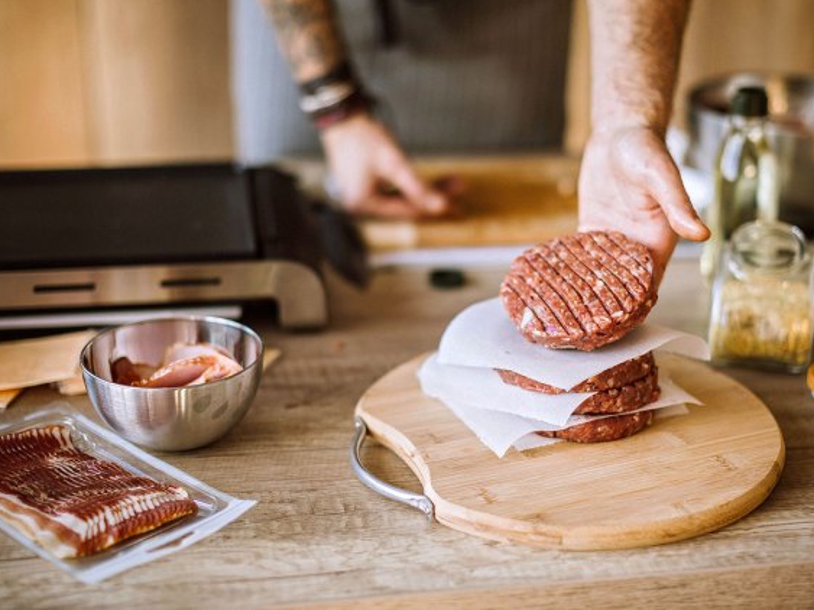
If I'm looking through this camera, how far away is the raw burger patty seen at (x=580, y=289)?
approximately 114 centimetres
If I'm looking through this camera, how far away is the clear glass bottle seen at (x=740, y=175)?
approximately 139 centimetres
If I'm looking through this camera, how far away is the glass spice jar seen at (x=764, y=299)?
approximately 125 centimetres
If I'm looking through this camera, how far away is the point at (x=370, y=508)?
approximately 107 centimetres
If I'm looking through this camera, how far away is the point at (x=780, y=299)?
approximately 124 centimetres
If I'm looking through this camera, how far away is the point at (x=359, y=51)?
approximately 182 centimetres
